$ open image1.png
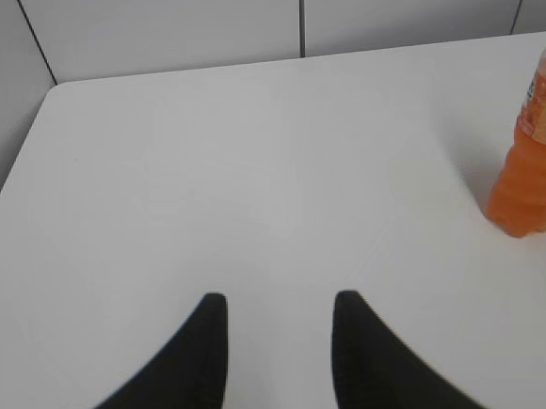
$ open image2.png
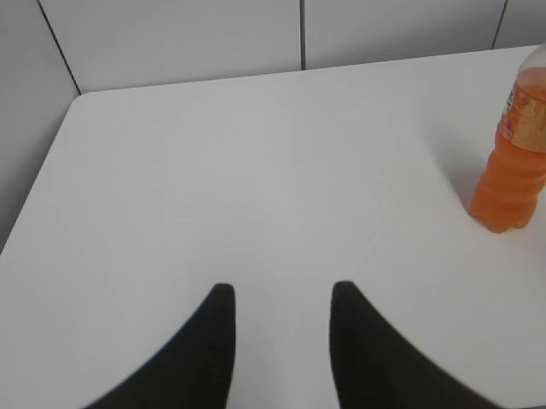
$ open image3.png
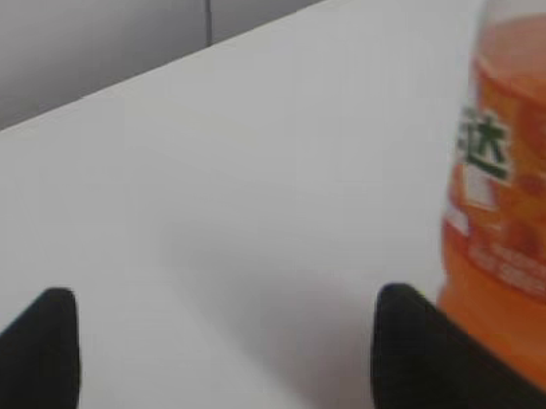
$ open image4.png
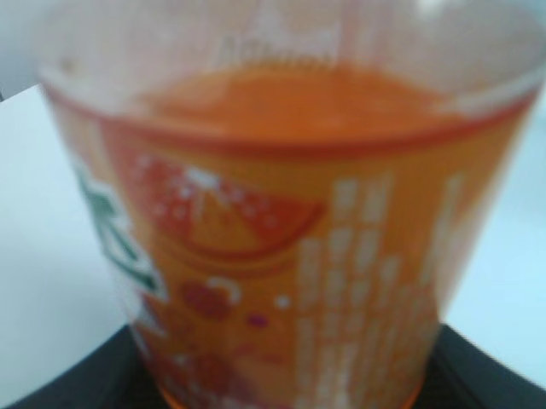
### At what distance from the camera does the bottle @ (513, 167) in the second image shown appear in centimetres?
It's about 40.3 cm away.

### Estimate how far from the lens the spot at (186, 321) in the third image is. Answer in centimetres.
Approximately 30.1 cm.

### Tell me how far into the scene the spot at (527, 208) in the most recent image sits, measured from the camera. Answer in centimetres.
24.3 cm or so.

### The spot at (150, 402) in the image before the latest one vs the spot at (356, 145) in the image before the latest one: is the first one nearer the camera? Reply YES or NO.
YES

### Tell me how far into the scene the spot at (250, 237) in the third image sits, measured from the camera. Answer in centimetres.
About 34.5 cm from the camera.

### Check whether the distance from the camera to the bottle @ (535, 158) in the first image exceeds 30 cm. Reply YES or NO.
YES

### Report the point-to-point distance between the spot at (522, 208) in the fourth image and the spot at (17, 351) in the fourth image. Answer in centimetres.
I'd say 26.9 cm.

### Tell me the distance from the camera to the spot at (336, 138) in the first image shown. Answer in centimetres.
Maybe 57.2 cm.

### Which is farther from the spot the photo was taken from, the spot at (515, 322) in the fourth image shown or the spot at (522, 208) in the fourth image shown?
The spot at (522, 208) in the fourth image shown, I'd say.

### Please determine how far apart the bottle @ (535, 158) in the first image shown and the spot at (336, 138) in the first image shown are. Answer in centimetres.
Best guess: 22.9 cm.

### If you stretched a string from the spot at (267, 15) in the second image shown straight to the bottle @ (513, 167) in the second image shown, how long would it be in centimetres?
My estimate is 44.8 cm.

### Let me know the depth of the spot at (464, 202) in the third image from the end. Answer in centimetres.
47.9 cm from the camera.

